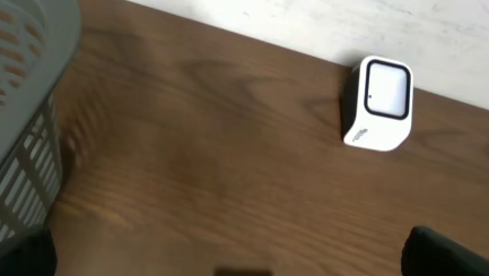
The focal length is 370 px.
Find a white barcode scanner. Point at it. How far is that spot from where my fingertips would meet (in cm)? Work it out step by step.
Where the fingertips would meet: at (222, 245), depth ≈ 9.5 cm
White barcode scanner: at (380, 83), depth ≈ 53.8 cm
Forward = object depth - fingertip depth = 53.8 - 9.5 = 44.3 cm
Right of the fingertips ≈ 22.7 cm
Down from the fingertips ≈ -8.2 cm
Total distance = sqrt(forward^2 + right^2 + down^2) = sqrt(44.3^2 + 22.7^2 + (-8.2)^2) = 50.4 cm
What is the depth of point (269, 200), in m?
0.50
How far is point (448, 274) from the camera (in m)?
0.08
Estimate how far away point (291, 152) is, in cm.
54.3
